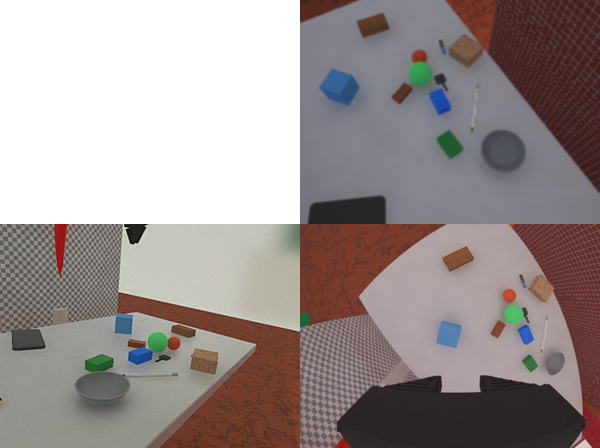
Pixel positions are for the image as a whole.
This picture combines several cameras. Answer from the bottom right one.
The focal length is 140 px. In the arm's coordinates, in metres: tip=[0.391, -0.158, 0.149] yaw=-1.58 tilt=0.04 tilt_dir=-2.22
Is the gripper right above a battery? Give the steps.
Battery: at (523, 281)
Where the gripper would land: (457, 333)
Error right in the image ≈ 0.202 m
Error up in the image ≈ 0.153 m
Image right, in the arm's axes = (cos(yaw), sin(yaw)) = (cos(-1.58), sin(-1.58)) = (-0.009, -1.000)
Image up, in the arm's axes = (-sin(yaw), cos(yaw)) = (1.000, -0.009)
Move = error right × image right + error up × image up = 0.202 × (-0.009, -1.000) + 0.153 × (1.000, -0.009) = (0.151, -0.203) m
Goal = tip + move = (0.391, -0.158) + (0.151, -0.203) = (0.542, -0.361) m
Distance to move = √(0.151² + (-0.203)²) = 0.253 m
Lined up (within 0.02 m)? 0.253 ≥ 0.02, so no
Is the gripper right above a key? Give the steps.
Key: at (525, 314)
Where the gripper would land: (457, 333)
Error right in the image ≈ 0.217 m
Error up in the image ≈ 0.049 m
Image right, in the arm's axes = (cos(yaw), sin(yaw)) = (cos(-1.58), sin(-1.58)) = (-0.009, -1.000)
Image up, in the arm's axes = (-sin(yaw), cos(yaw)) = (1.000, -0.009)
Move = error right × image right + error up × image up = 0.217 × (-0.009, -1.000) + 0.049 × (1.000, -0.009) = (0.047, -0.217) m
Goal = tip + move = (0.391, -0.158) + (0.047, -0.217) = (0.438, -0.375) m
Distance to move = √(0.047² + (-0.217)²) = 0.222 m
Lined up (within 0.02 m)? 0.222 ≥ 0.02, so no
